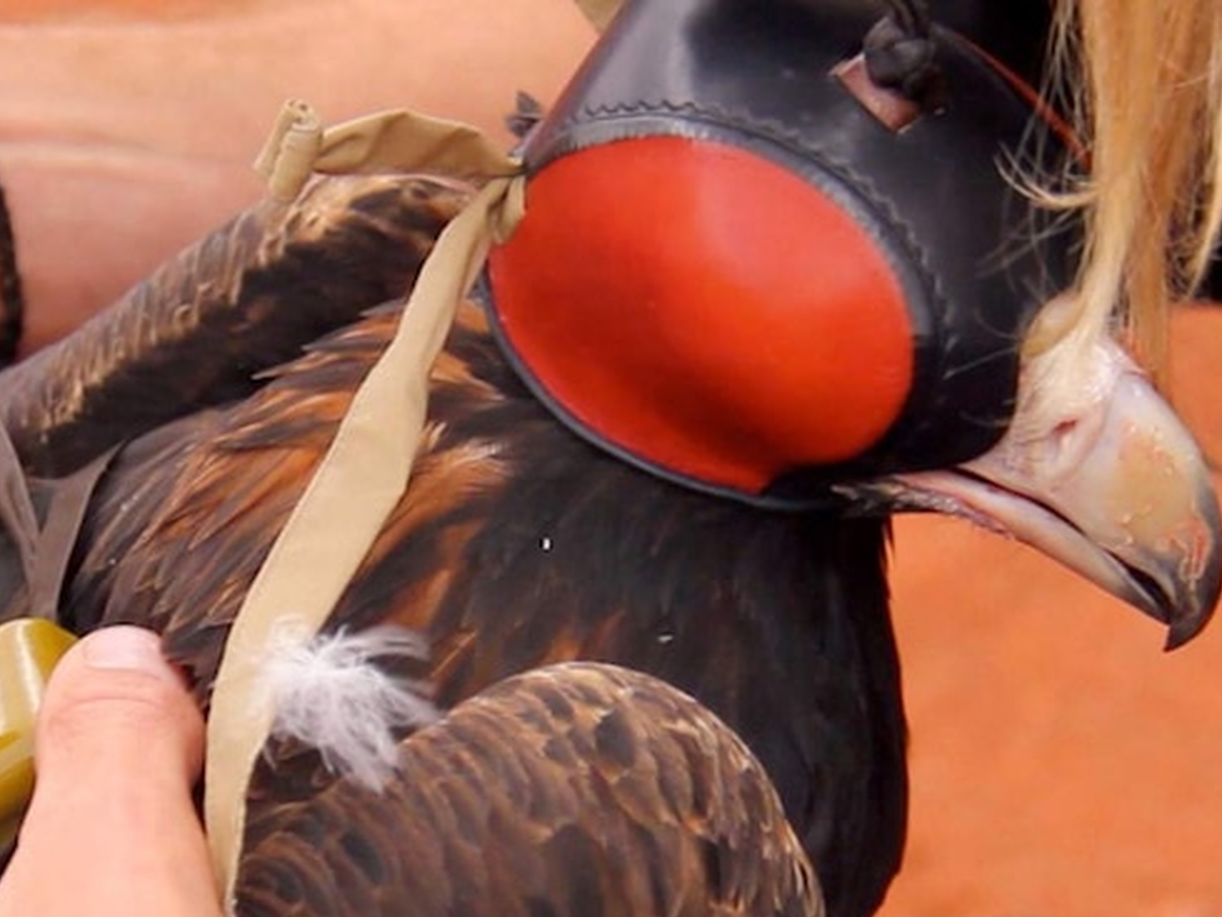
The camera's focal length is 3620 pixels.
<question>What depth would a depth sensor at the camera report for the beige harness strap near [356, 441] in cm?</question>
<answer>approx. 44.6 centimeters</answer>
